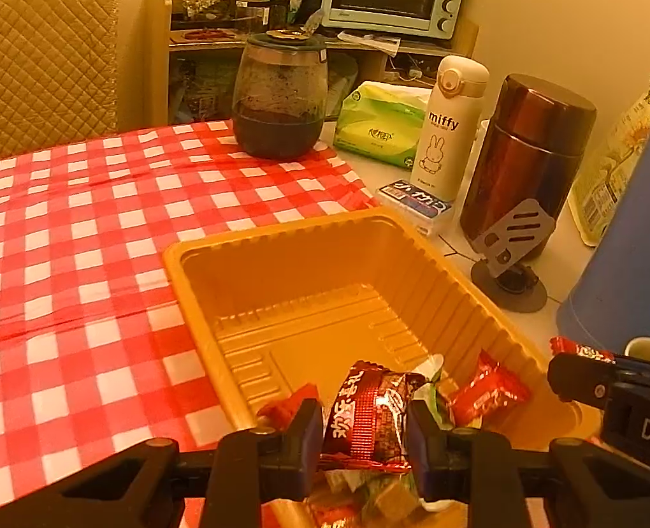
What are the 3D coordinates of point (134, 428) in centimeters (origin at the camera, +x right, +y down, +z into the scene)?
(-13.4, 11.1, 29.7)

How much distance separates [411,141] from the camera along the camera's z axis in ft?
2.155

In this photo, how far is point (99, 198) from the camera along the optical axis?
0.510 m

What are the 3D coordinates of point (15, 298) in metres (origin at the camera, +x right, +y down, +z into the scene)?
(-0.287, 0.027, 0.372)

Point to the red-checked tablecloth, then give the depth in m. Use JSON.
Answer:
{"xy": [28, 249], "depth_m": 0.429}

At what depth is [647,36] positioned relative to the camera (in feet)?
2.553

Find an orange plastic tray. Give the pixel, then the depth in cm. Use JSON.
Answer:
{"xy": [276, 229], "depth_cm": 38.8}

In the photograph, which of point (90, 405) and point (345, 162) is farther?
point (345, 162)

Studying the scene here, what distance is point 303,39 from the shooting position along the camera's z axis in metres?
0.572

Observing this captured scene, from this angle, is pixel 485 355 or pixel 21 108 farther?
pixel 21 108

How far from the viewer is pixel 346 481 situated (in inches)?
10.10

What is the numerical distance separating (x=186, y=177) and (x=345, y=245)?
254 mm

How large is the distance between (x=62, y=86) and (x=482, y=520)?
128.5 cm

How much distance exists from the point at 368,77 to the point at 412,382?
1.250 m

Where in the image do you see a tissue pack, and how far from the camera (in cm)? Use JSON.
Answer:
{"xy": [378, 124], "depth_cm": 66.7}

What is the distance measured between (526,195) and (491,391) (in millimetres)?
264

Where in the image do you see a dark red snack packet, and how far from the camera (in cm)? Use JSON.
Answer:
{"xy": [372, 414], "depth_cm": 15.1}

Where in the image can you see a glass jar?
(280, 95)

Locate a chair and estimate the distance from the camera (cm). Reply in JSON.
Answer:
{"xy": [37, 70], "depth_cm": 96.5}

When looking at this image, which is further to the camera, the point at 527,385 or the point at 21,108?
the point at 21,108

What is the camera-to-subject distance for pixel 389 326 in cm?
41.0

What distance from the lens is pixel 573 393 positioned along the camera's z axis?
6.95 inches

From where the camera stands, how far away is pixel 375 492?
25.9cm
